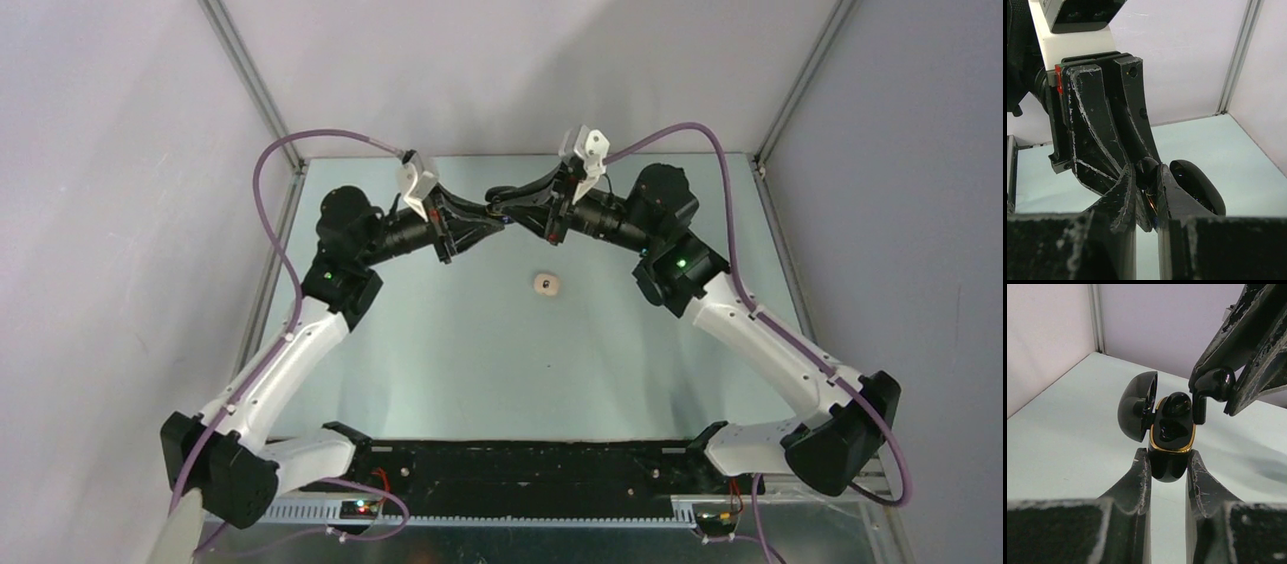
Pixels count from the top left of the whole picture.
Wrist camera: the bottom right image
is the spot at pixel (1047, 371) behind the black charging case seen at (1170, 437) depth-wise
Yep
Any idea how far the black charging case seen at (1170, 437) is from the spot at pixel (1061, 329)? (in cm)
74.5 cm
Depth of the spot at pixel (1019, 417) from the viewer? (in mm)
682 mm
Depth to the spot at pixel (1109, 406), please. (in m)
0.719 m
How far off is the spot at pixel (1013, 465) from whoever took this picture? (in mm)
578 mm
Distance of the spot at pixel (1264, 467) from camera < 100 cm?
Yep
